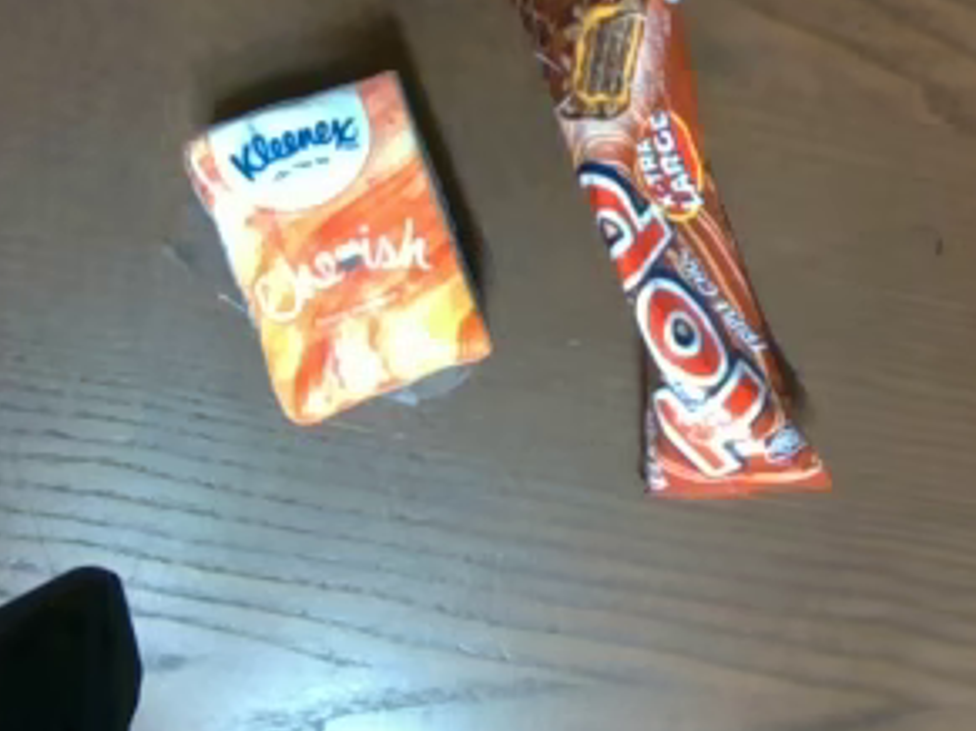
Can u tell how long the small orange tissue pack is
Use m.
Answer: 0.07m.
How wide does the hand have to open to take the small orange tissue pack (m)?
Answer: 0.05m.
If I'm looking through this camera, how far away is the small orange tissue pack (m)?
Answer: 0.26m.
